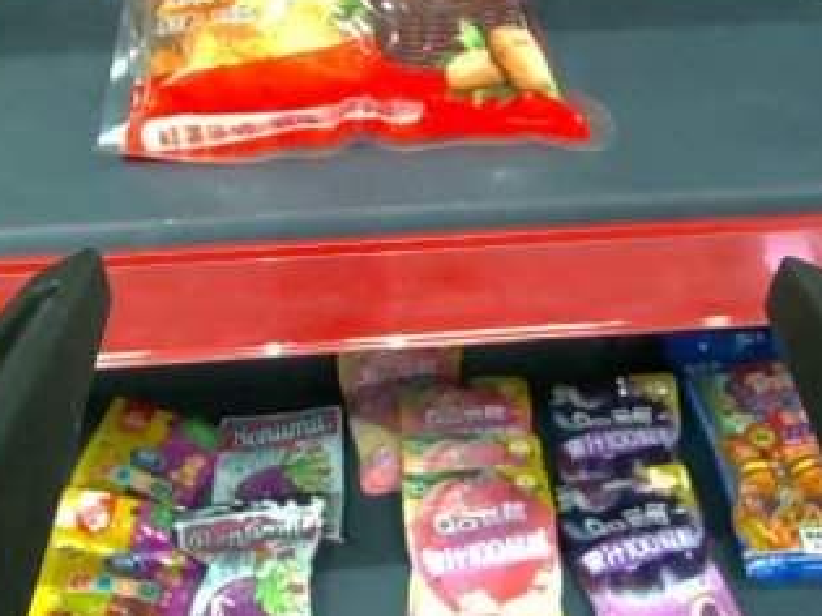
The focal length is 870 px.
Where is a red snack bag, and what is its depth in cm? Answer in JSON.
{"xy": [324, 30], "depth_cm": 31.2}
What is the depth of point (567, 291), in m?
0.30
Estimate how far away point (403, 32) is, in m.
0.31
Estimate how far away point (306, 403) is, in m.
0.77
